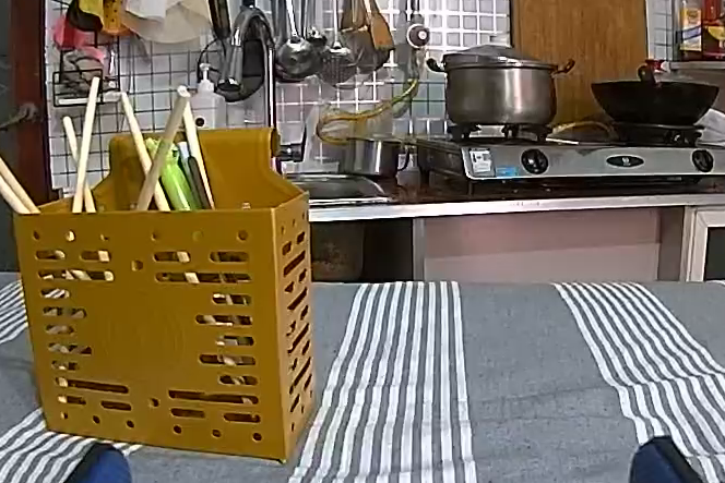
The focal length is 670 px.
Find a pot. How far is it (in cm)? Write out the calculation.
Location: (501, 91)
Edge pixels: (500, 124), (501, 45)
Apparent size = √((501 - 500)² + (124 - 45)²) = 79 px
Actual size ≈ 16.5 cm
Distance from the camera = focal length × actual size / apparent size = 670 × 16.5 / 79 = 139.9 cm
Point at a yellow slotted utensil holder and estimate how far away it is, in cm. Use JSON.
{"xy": [174, 314], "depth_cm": 32.5}
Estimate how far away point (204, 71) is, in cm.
155.9
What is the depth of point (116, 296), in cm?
32.7
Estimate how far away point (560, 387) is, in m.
0.40
